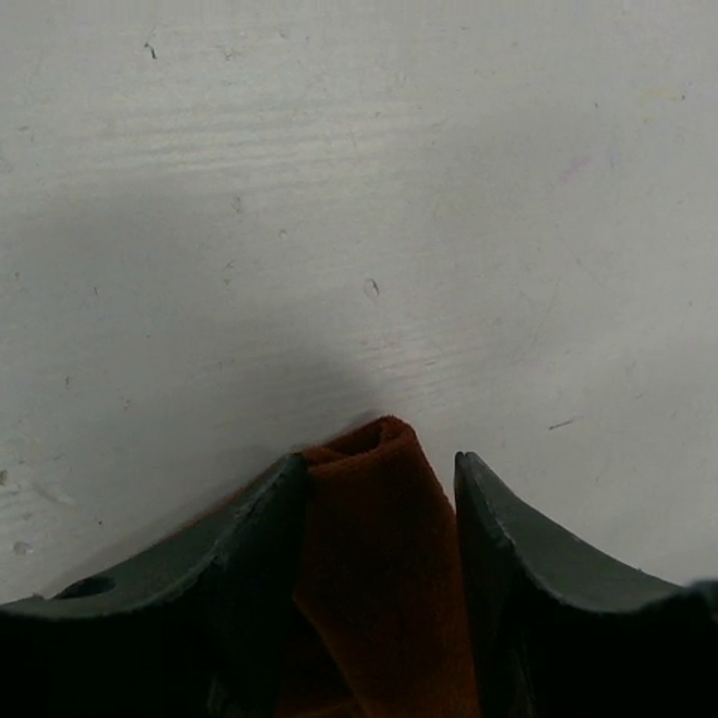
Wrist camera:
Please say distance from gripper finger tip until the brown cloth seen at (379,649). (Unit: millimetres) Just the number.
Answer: 57
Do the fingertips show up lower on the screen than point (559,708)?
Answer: no
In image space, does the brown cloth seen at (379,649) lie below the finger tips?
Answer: yes
